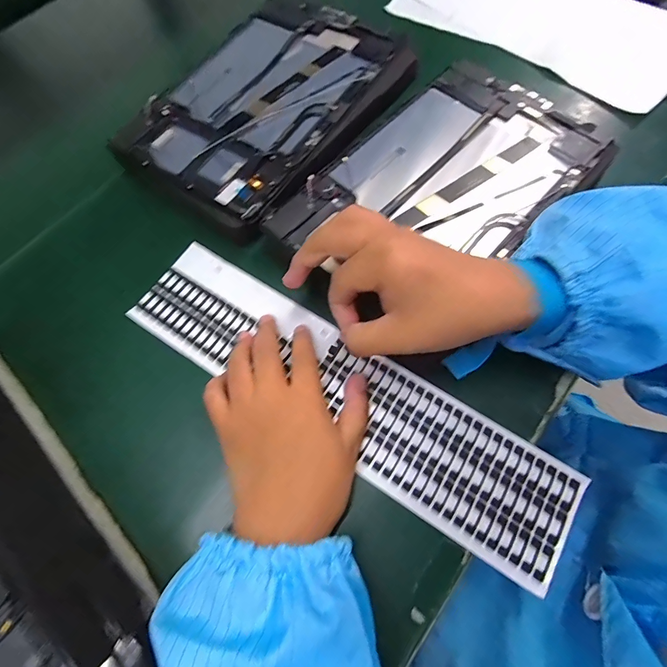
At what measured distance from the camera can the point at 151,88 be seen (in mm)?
787

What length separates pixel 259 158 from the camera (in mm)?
300

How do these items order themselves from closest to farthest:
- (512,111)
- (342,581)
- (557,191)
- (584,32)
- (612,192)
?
1. (342,581)
2. (612,192)
3. (557,191)
4. (512,111)
5. (584,32)

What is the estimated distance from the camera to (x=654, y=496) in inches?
8.68

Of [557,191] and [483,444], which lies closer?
[483,444]

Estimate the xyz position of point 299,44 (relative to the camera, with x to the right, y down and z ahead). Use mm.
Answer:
(-32, -266, 355)

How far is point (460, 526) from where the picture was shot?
0.739 ft

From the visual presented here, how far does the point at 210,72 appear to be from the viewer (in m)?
0.341

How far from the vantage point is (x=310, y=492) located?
203 millimetres

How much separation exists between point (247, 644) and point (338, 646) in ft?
0.124

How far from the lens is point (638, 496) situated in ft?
0.752

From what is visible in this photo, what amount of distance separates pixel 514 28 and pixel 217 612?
639mm

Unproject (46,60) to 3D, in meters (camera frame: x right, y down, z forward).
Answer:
(-0.518, -0.492, 0.693)

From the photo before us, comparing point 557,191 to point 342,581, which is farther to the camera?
point 557,191

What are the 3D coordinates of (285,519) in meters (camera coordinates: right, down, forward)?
(-0.024, 0.093, 0.192)

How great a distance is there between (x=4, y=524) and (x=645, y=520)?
1.060 feet

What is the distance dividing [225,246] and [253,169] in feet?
0.207

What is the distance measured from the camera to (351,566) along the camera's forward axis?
0.199m

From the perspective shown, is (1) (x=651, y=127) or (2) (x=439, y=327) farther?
(1) (x=651, y=127)

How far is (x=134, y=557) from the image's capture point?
8.57 inches

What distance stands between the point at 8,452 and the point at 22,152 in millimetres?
790

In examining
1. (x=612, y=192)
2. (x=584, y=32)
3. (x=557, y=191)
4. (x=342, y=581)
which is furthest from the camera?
(x=584, y=32)

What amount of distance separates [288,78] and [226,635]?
39.5cm
